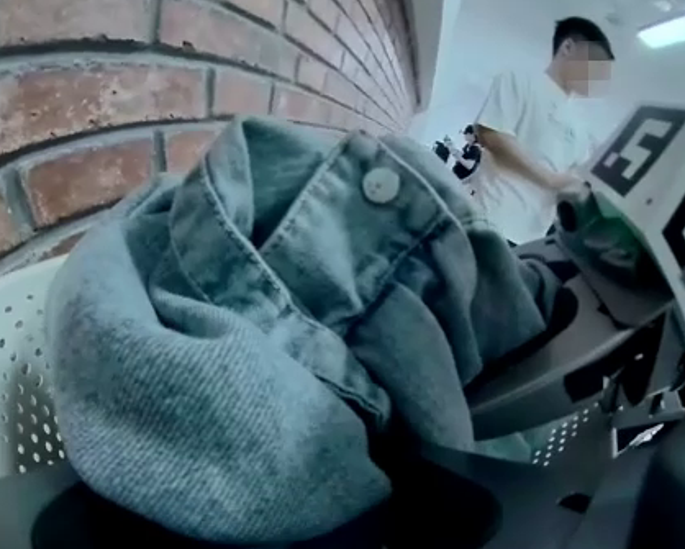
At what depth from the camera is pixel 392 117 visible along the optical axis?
1.32 meters

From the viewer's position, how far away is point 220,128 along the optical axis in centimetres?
23.2

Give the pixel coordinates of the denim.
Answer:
(231, 387)

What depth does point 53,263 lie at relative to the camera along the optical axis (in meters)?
0.06

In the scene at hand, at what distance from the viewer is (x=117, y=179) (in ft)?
0.46

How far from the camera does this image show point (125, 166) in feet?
0.47

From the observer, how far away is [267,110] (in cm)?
30.0

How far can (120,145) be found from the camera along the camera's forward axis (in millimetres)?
132

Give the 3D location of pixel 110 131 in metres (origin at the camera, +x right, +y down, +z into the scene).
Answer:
(-0.152, -0.114, 0.119)

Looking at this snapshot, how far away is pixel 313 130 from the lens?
0.46 meters
